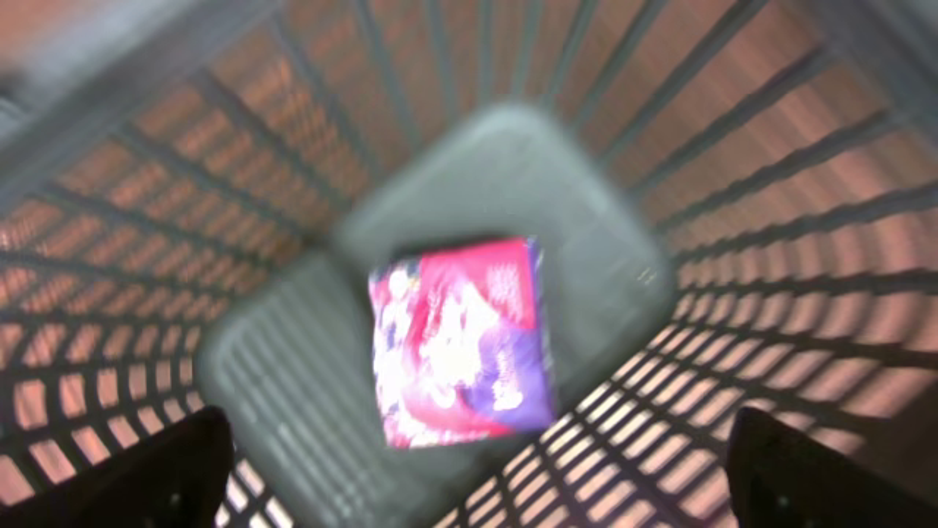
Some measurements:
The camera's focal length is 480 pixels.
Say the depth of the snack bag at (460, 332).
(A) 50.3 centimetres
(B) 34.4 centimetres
B
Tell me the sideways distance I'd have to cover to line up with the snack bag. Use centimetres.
Left by 0.7 centimetres.
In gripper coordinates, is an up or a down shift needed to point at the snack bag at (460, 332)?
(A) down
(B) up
A
